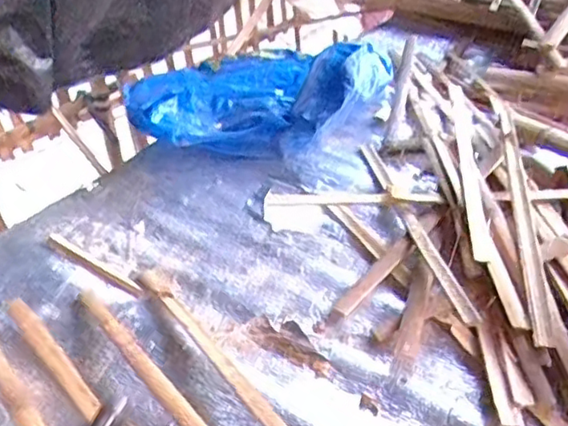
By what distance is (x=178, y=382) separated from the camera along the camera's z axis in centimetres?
77.3

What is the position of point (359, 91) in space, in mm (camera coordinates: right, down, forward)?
(131, -214, 1121)

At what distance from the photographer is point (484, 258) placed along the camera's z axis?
859 mm

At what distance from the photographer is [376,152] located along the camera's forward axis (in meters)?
1.159

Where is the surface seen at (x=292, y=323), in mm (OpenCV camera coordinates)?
(11, 142, 830)

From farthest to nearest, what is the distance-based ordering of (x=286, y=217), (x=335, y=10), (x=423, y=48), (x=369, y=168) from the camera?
(x=335, y=10) > (x=423, y=48) > (x=369, y=168) > (x=286, y=217)

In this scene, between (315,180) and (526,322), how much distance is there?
0.428m

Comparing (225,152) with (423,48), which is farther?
(423,48)

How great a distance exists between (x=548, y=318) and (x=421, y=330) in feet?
0.507

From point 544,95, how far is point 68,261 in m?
0.932

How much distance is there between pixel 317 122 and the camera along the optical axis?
111.3 cm

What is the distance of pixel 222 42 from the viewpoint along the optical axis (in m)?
1.988

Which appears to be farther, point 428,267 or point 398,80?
point 398,80

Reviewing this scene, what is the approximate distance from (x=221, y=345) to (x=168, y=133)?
0.431m

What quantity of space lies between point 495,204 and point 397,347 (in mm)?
290

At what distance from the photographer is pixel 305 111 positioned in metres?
1.145

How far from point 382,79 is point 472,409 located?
639 millimetres

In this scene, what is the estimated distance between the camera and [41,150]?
270.4 centimetres

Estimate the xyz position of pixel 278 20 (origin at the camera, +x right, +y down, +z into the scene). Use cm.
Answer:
(-1.7, -64.7, 215.2)

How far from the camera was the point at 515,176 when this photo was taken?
1016 millimetres

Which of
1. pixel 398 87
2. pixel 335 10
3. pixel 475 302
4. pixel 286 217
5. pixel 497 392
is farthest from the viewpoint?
pixel 335 10

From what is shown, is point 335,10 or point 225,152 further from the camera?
point 335,10

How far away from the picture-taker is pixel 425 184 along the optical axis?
3.479ft
